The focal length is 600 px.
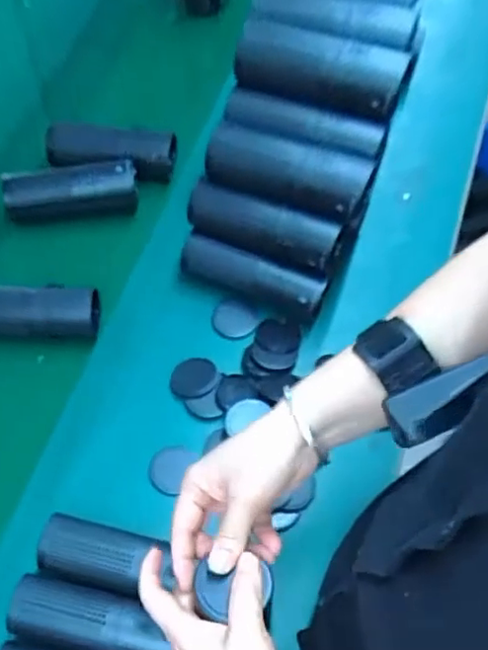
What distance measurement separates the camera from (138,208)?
0.822m

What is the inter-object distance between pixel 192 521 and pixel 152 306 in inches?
13.24

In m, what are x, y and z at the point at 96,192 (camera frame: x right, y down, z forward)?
(-0.184, -0.158, 0.769)

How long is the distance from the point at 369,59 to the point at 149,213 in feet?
1.048

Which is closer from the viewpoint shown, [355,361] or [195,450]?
[355,361]

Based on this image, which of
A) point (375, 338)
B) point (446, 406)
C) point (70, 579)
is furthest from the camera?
point (70, 579)

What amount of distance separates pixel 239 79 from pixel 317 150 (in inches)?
4.15

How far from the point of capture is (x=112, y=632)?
457 millimetres

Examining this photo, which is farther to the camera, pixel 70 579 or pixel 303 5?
pixel 303 5

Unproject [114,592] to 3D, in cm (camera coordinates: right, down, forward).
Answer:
(-11.3, 23.3, 48.5)

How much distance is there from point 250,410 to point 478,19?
2.984 ft

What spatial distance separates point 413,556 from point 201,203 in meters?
0.481

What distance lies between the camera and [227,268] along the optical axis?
0.694 m

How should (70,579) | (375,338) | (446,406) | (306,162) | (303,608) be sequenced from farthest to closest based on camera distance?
(306,162) > (303,608) > (70,579) > (375,338) > (446,406)

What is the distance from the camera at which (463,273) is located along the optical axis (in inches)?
16.41

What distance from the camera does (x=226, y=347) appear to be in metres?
0.677

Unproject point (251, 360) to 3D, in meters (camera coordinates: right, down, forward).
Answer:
(0.006, 0.041, 0.664)

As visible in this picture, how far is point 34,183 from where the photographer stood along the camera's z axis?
0.757 meters

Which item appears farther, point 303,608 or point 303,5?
point 303,5

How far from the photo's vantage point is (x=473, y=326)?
0.393 metres

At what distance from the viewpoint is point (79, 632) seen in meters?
0.457

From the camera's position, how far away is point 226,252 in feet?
2.252

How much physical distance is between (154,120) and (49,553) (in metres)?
0.900
